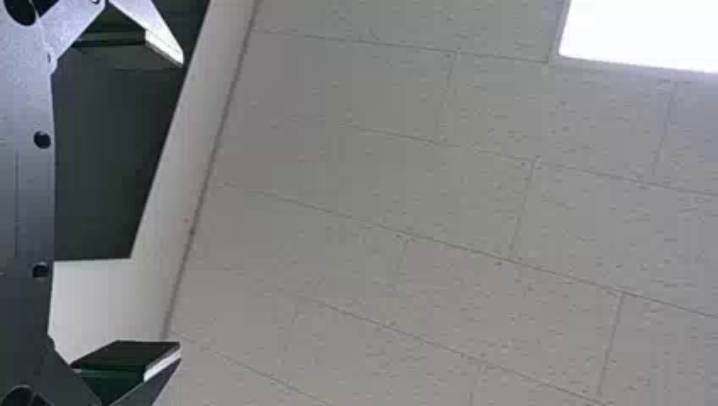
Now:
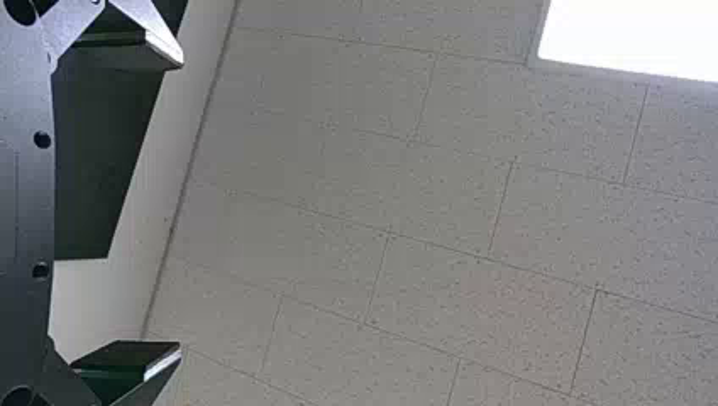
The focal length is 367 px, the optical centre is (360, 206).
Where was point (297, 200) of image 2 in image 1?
[315, 201]
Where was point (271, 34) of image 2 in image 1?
[290, 37]
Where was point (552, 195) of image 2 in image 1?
[576, 195]
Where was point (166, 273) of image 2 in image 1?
[186, 273]
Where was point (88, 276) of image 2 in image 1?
[112, 275]
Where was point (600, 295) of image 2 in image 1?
[627, 298]
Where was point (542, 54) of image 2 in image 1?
[564, 52]
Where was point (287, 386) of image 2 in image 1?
[305, 387]
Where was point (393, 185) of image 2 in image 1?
[412, 185]
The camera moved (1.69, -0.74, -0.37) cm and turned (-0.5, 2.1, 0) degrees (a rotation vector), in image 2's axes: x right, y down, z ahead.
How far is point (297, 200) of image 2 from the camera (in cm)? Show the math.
Same point in image 1: (315, 201)
Lens distortion: small
Corrected for the turn = (315, 201) rotated by (0.5, -2.1, 0) degrees = (301, 198)
Parallax in x = 301 - 297 = 4 px, too small to triangulate
Estimated depth ~ 123.6 cm
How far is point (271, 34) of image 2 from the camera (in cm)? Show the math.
Same point in image 1: (290, 37)
Lens distortion: small
Corrected for the turn = (290, 37) rotated by (0.5, -2.1, 0) degrees = (276, 32)
Parallax in x = 276 - 271 = 5 px, too small to triangulate
Estimated depth ~ 132.3 cm
